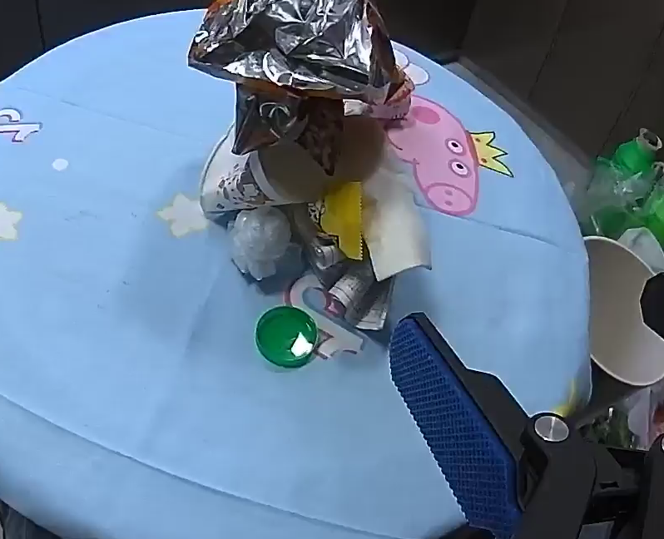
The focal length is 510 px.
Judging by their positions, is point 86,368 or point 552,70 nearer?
point 86,368

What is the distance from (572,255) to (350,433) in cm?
25.1

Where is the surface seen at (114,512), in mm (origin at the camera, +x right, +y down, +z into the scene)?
(-100, 129, 225)

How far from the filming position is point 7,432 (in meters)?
0.229

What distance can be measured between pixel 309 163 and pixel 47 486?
0.231m

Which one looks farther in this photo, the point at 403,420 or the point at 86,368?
the point at 403,420

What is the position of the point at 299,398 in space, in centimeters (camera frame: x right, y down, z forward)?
(-1.6, 7.4, 29.1)

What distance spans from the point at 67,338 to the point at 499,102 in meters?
1.628

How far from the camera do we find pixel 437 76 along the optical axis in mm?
530

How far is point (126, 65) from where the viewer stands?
1.446 ft

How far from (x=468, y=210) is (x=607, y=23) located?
1.228 m

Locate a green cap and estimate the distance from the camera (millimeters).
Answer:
(286, 336), 307 millimeters

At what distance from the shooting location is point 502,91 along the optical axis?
162.5cm

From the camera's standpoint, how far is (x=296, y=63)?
23.2 cm

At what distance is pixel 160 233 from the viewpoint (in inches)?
13.21

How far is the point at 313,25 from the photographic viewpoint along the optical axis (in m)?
0.232

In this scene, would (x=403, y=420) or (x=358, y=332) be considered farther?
(x=358, y=332)

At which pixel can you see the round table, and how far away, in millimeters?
(119,457), 242 millimeters

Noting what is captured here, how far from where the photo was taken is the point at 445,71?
541 mm
